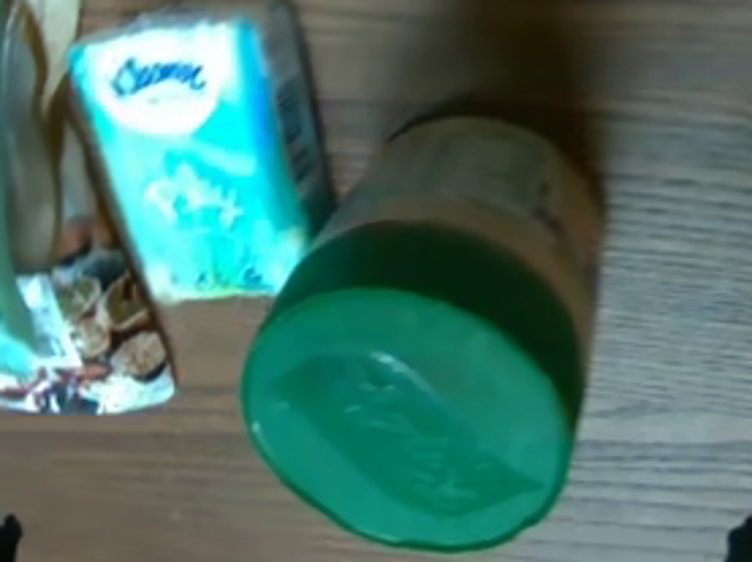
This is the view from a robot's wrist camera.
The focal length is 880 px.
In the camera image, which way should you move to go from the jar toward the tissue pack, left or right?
left

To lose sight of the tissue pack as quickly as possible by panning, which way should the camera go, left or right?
right

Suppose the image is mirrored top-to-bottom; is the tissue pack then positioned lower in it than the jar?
yes

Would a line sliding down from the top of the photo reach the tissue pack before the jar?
yes

